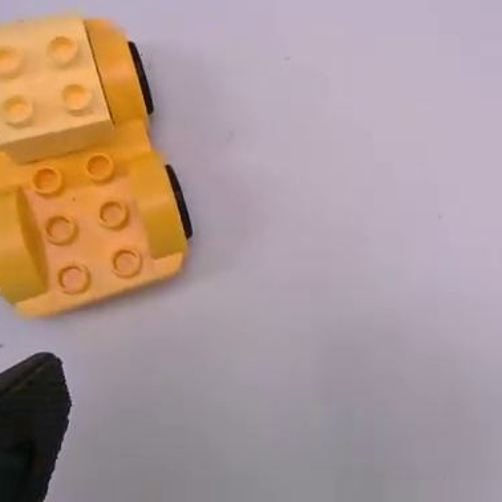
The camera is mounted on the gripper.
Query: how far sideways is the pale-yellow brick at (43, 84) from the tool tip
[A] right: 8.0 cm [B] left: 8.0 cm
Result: B
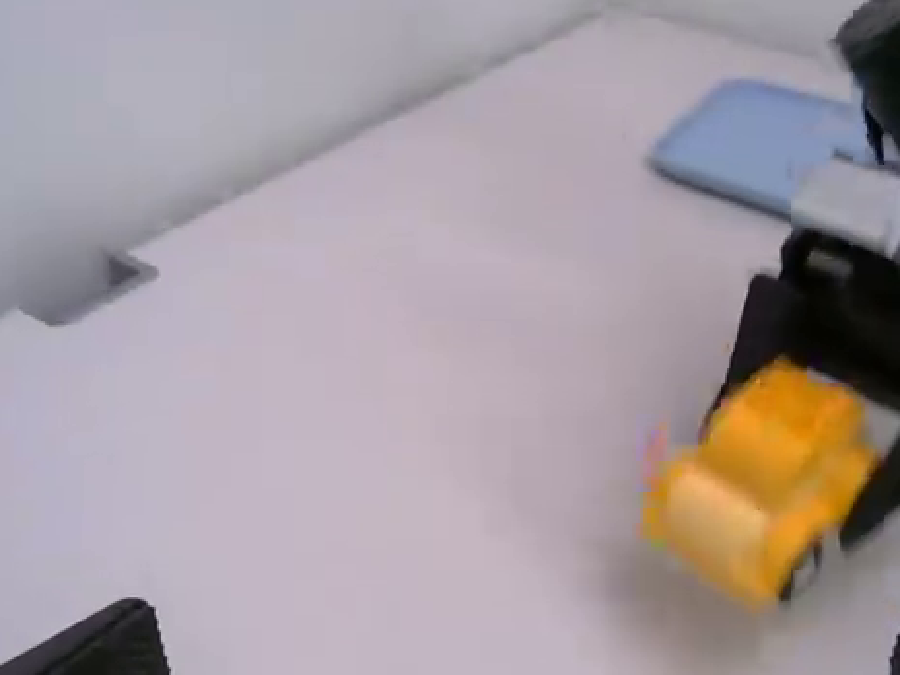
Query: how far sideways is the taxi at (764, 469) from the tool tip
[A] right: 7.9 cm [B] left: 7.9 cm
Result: A
